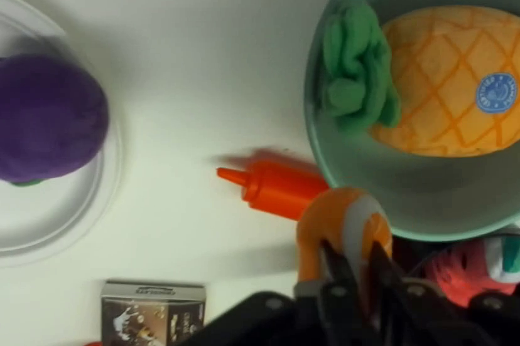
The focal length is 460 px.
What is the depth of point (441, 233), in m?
0.257
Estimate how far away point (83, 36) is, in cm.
27.9
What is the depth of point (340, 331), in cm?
10.1
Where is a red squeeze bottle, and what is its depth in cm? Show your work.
Location: (282, 188)
Edges: (263, 210), (277, 163)
Size in the image = √((277 - 263)² + (210 - 163)²) = 49 px
True size ≈ 3.3 cm
Depth = focal length × true size / size in the image = 460 × 3.3 / 49 = 31.0 cm
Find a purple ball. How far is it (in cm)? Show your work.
Location: (27, 113)
Edges: (22, 55), (36, 180)
Size in the image = √((36 - 22)² + (180 - 55)²) = 126 px
True size ≈ 6.4 cm
Depth = focal length × true size / size in the image = 460 × 6.4 / 126 = 23.4 cm
